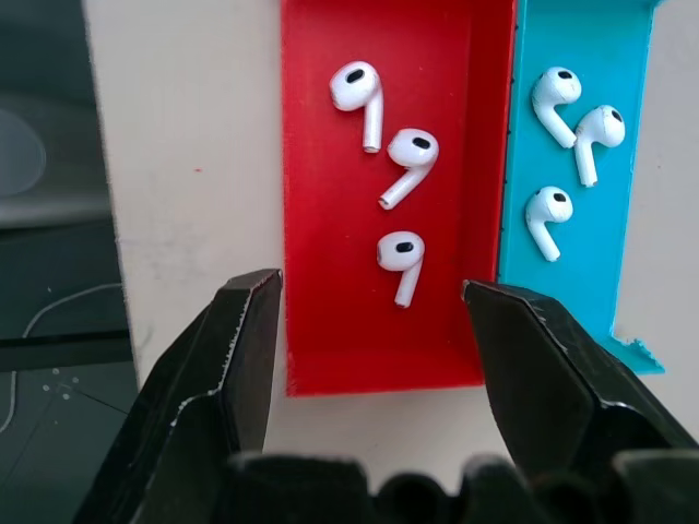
Looking at the red tray at (x=329, y=274) and the point at (x=510, y=62), what sits nearer the lens is the point at (x=510, y=62).
In this image, the depth of the point at (x=427, y=145) is roughly 16.0 centimetres.
Of the point at (x=256, y=37) and the point at (x=663, y=308), the shallower in depth is the point at (x=256, y=37).
The z-distance from the camera to the point at (x=650, y=166) is 18.8 centimetres.
The z-distance from the camera to the point at (x=328, y=360) is 17.5 centimetres.
The point at (x=36, y=429) appears at a camera distance of 85.7 centimetres.
